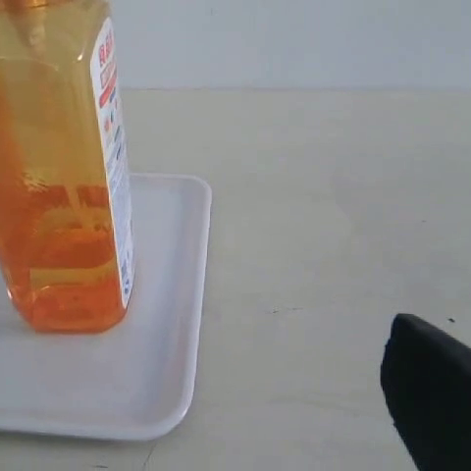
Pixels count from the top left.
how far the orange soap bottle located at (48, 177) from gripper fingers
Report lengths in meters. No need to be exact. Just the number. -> 0.16
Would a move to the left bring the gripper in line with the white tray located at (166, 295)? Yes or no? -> Yes
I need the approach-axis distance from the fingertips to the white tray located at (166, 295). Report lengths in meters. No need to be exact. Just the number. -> 0.21
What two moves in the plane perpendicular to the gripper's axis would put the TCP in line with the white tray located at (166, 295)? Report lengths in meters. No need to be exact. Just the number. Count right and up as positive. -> (-0.02, -0.11)
